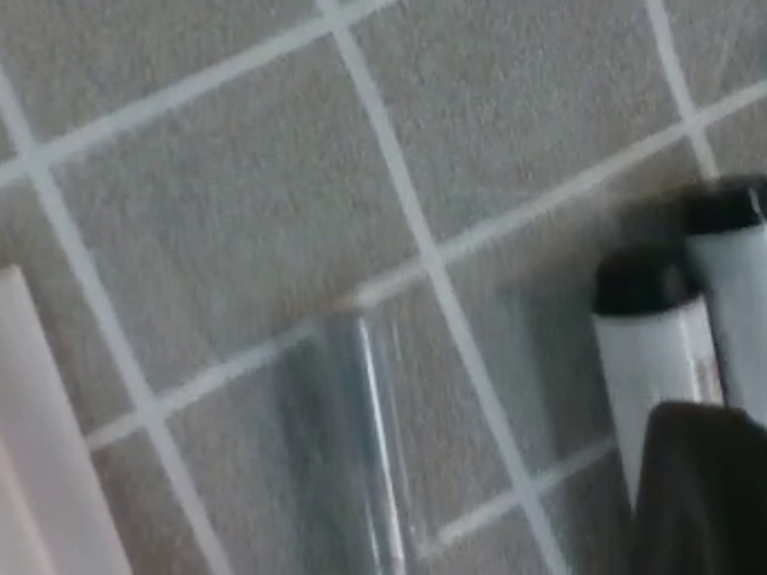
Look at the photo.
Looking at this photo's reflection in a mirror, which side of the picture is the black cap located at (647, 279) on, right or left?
left
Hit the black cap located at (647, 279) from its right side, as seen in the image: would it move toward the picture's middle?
yes
